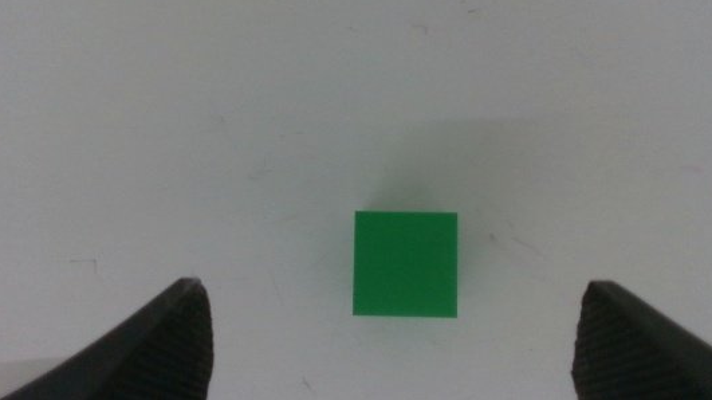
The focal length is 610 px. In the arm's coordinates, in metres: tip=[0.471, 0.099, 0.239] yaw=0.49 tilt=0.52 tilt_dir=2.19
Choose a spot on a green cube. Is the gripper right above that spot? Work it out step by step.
Green cube: at (404, 240)
Where the gripper would land: (402, 286)
Error right in the picture ≈ 0.001 m
Error up in the picture ≈ 0.021 m
Picture right, in the arm's axes = (cos(yaw), sin(yaw)) = (cos(0.49), sin(0.49)) = (0.882, 0.471)
Picture up, in the arm's axes = (-sin(yaw), cos(yaw)) = (-0.471, 0.882)
Move = error right × picture right + error up × picture up = 0.001 × (0.882, 0.471) + 0.021 × (-0.471, 0.882) = (-0.009, 0.019) m
New position = tip + move = (0.471, 0.099) + (-0.009, 0.019) = (0.462, 0.118) m
Length of the move = √((-0.009)² + 0.019²) = 0.021 m
Lined up (within 0.02 m)? 0.021 ≥ 0.02, so no
